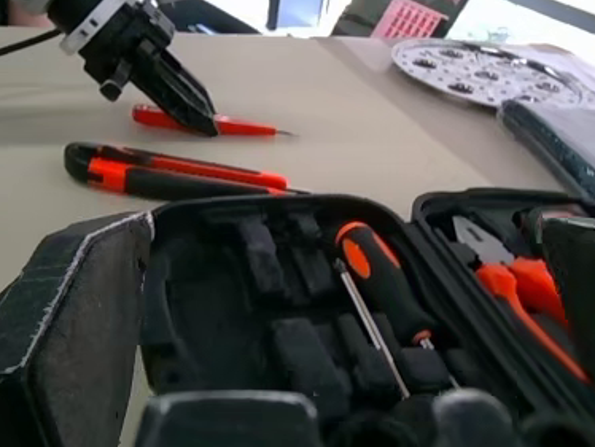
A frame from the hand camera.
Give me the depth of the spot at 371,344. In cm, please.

27.6 centimeters or so.

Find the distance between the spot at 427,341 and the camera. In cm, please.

27.8 centimeters.

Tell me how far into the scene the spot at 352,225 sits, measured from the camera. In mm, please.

I'd estimate 341 millimeters.

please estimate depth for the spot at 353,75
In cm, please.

It's roughly 66.4 centimeters from the lens.

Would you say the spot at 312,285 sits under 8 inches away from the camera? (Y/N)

N

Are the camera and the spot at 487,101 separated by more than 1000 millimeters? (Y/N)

N

